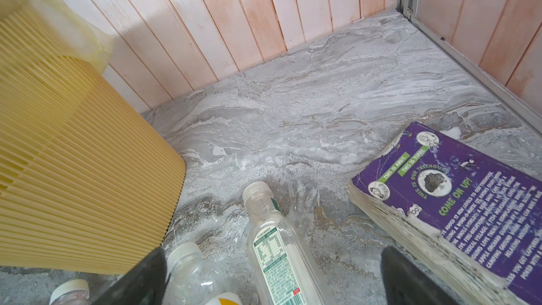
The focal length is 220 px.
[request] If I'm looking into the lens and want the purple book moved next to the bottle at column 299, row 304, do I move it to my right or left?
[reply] Right
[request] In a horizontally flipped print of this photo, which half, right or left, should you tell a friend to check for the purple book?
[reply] Left
